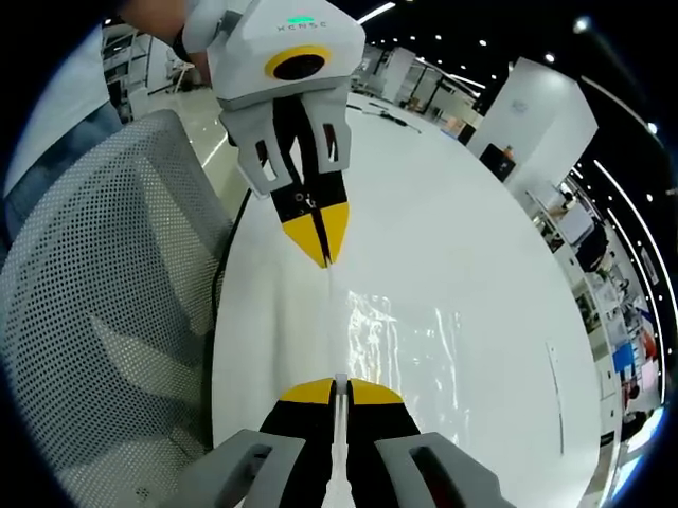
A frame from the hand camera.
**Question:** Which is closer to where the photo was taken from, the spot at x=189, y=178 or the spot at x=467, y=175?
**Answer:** spot at x=189, y=178

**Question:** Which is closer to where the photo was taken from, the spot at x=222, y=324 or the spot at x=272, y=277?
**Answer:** spot at x=222, y=324

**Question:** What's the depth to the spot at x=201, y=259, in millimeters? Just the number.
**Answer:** 202

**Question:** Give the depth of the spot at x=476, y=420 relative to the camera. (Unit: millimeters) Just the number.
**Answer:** 188

